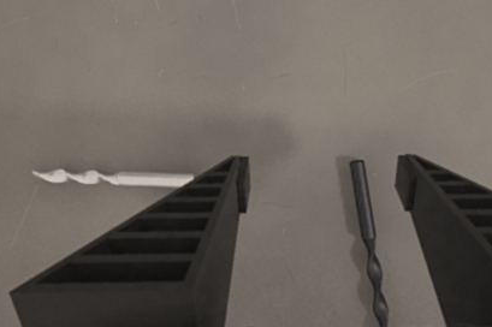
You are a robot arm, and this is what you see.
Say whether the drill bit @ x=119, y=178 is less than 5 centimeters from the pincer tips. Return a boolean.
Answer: False
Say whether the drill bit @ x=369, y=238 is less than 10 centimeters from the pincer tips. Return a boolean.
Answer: True
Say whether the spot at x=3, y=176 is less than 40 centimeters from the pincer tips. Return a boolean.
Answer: True
